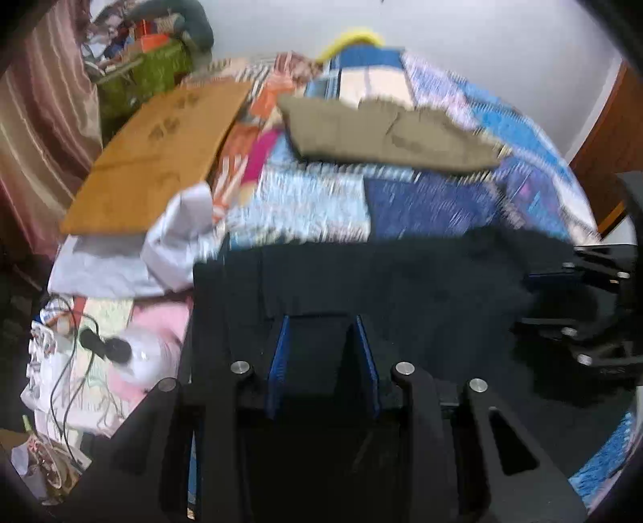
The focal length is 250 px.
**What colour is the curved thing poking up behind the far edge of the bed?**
Bright yellow

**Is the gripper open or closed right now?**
It's open

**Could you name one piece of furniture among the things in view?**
Bed

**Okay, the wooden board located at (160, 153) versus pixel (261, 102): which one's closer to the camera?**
wooden board located at (160, 153)

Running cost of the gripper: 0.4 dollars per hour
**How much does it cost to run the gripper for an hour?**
0.4 dollars

